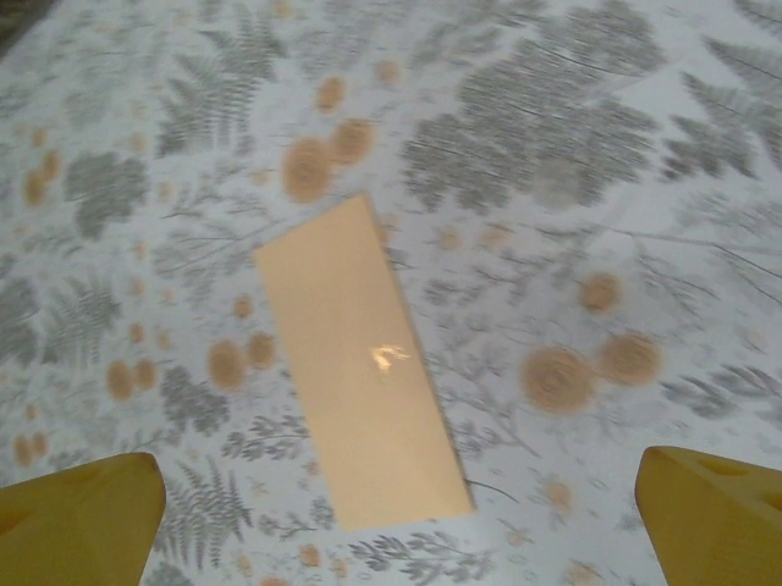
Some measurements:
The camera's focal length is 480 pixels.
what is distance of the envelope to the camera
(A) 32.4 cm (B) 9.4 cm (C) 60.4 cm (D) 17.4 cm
(A)
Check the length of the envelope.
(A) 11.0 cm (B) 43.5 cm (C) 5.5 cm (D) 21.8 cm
(D)
